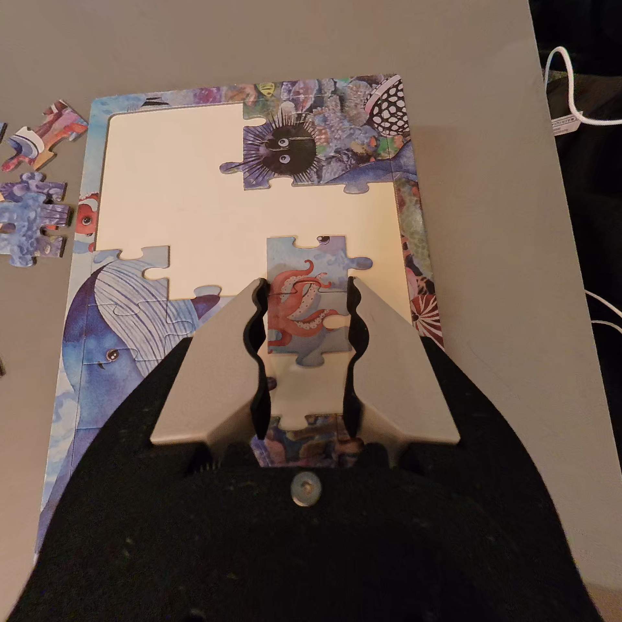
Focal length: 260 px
Of the puzzle board at (414, 218) and the spot at pixel (248, 413), the shallower in depth is the spot at pixel (248, 413).
A straight line from the puzzle board at (414, 218) to the spot at pixel (248, 413) would be 5.8 in long.
Between the spot at pixel (570, 49) and the spot at pixel (138, 227), the one lying at greater depth is the spot at pixel (570, 49).
From the lens, the spot at pixel (546, 111) is about 6.8 in away.
The estimated depth of the spot at pixel (415, 290) from the camera is 6.0 in.
A straight line from the spot at pixel (113, 287) to the spot at pixel (138, 227) would be 1.6 in long.
